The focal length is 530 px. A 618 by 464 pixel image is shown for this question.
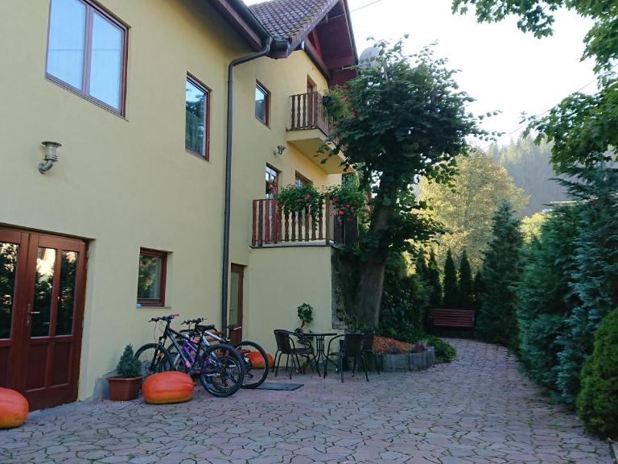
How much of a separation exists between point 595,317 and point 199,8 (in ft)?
26.0

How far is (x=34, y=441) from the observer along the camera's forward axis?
181 inches

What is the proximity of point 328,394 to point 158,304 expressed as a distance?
9.64 feet

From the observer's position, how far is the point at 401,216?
38.3 feet

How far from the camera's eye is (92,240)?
6736 mm

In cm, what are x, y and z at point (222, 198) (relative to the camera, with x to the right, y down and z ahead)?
(-166, -64, 1004)

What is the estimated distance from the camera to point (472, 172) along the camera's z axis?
3619 centimetres

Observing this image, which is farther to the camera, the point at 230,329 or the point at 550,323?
the point at 230,329

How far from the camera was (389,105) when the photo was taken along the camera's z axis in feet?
37.3

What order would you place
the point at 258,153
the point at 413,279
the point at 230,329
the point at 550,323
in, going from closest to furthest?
the point at 550,323
the point at 230,329
the point at 258,153
the point at 413,279

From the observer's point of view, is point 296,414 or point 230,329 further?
point 230,329

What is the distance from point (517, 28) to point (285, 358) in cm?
737

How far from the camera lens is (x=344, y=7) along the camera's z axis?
16.0 meters

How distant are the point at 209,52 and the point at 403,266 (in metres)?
7.63

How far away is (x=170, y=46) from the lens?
28.0 ft

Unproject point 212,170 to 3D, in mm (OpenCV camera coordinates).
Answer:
(-1788, -1143, 9740)

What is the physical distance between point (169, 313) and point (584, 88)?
746cm

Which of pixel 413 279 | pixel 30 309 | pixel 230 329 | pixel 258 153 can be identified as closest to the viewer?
pixel 30 309

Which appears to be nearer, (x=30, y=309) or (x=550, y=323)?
(x=30, y=309)

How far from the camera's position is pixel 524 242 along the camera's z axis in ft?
57.0

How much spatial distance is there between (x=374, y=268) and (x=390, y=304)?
6.35 feet

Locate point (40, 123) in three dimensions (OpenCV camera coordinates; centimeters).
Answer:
(-305, -123, 584)

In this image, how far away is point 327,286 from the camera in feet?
33.7
